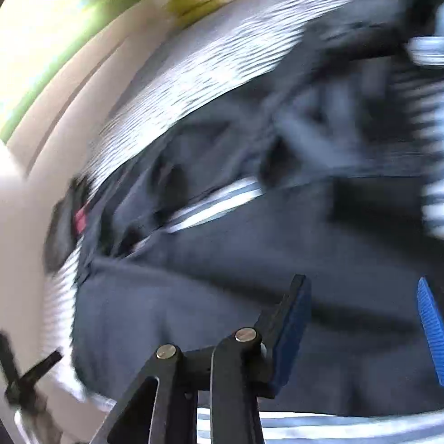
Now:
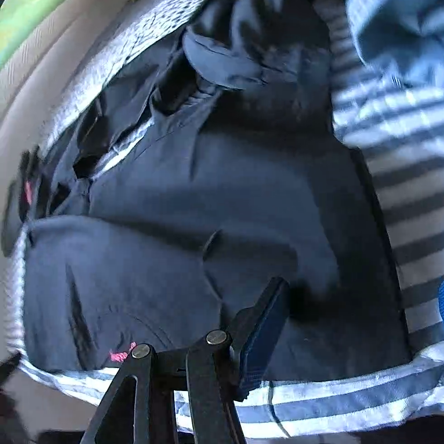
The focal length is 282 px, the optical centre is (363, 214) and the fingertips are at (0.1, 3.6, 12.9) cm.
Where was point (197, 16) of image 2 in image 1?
[291, 95]
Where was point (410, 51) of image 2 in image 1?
out of view
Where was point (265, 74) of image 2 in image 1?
[367, 169]
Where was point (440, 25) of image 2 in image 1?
out of view
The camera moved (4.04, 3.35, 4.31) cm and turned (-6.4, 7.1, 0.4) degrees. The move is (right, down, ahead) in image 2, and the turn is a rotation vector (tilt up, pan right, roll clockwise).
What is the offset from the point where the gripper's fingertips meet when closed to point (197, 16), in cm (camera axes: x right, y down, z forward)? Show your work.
Same point in image 1: (291, 95)
Lens distortion: too large to triangulate
Depth ≈ 16.6 cm
Right of the camera ≈ -14.4 cm
Down from the camera ≈ -17.2 cm
Offset = (right, down, depth) − fingertips = (-14.4, -17.2, 16.6) − (0.1, 3.6, 12.9) = (-14.5, -20.8, 3.7) cm
Would the fingertips close on that exact spot? no
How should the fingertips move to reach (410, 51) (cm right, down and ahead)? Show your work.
Same point in image 1: out of view, so can't triangulate
Depth ≈ 15.7 cm
Right of the camera ≈ 3.0 cm
Down from the camera ≈ -10.5 cm
Offset = (right, down, depth) − fingertips = (3.0, -10.5, 15.7) − (0.1, 3.6, 12.9) = (2.9, -14.1, 2.8) cm
Would the fingertips close on that exact spot? no
